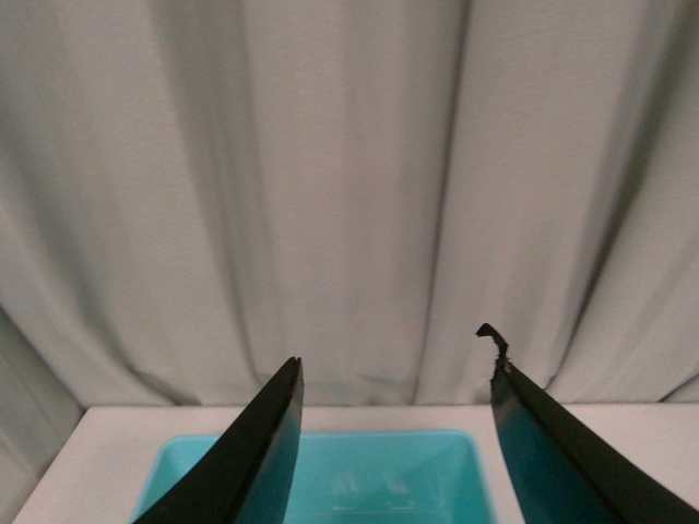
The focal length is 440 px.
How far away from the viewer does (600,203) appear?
1.057 ft

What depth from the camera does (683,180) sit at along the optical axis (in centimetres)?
29.0

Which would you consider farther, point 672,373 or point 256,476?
point 672,373

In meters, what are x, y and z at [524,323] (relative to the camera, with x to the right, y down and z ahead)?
(0.155, 0.049, 0.385)

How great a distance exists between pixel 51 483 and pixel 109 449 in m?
0.053

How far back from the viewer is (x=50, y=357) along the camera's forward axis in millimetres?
414

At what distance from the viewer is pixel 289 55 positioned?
0.254m

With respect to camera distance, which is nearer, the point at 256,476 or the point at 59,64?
the point at 256,476

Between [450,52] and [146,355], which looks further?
[146,355]

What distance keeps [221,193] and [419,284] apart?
0.173 meters

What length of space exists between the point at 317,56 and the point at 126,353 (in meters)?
0.327

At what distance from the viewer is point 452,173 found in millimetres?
297

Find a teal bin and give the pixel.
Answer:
(329, 480)

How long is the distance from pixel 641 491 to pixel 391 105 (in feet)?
0.828

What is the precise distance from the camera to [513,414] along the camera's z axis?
8.8 centimetres

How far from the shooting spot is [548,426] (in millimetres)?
76

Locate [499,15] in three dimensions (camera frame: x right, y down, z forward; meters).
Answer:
(0.084, -0.141, 0.242)

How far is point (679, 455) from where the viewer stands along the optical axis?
1.391ft
